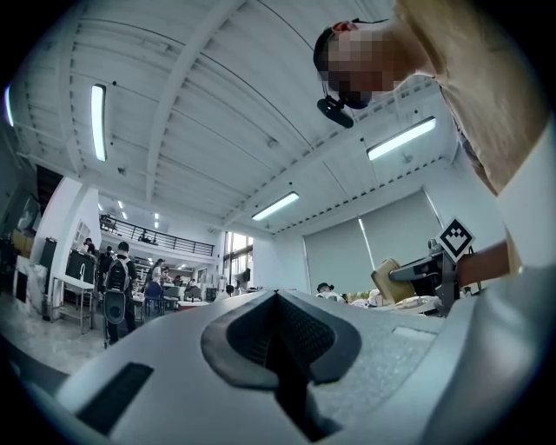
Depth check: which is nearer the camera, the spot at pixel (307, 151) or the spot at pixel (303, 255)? spot at pixel (307, 151)
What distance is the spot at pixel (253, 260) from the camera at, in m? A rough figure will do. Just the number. 4.9
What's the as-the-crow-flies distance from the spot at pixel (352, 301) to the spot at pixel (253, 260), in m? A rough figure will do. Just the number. 3.6
